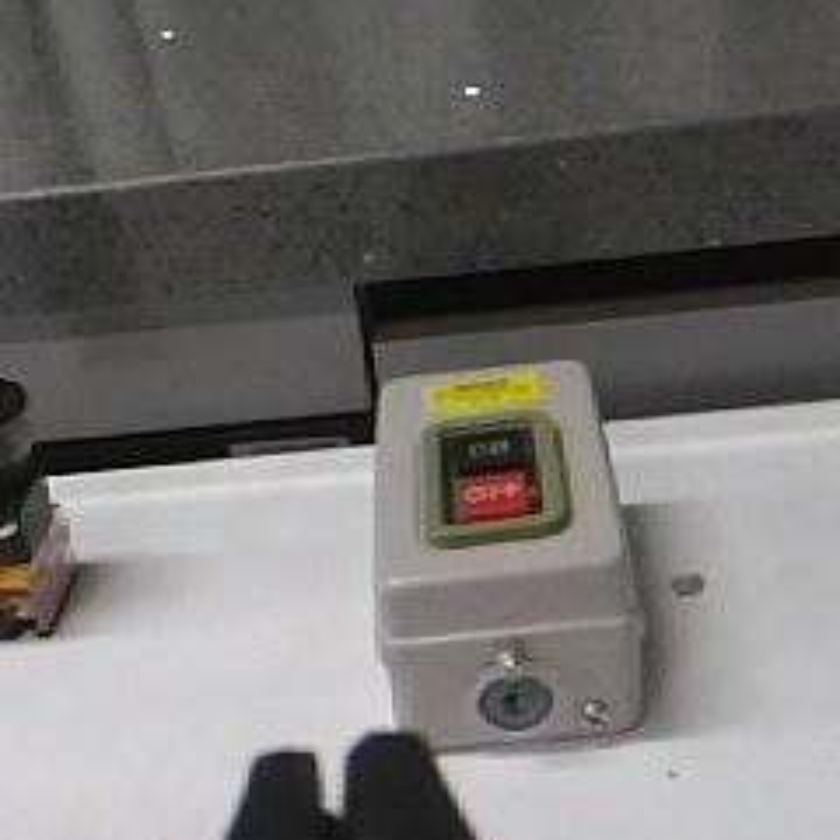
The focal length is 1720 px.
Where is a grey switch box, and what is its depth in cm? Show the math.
Location: (512, 621)
Opposite edges: (375, 567), (626, 544)
Span in pixels = √((626 - 375)² + (567 - 544)²) = 252 px
Real span ≈ 5.5 cm
Distance = focal length · real span / span in pixels = 1720 · 5.5 / 252 = 37.5 cm
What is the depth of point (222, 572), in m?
0.481
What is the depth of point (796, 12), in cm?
55.4
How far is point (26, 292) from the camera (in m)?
0.512
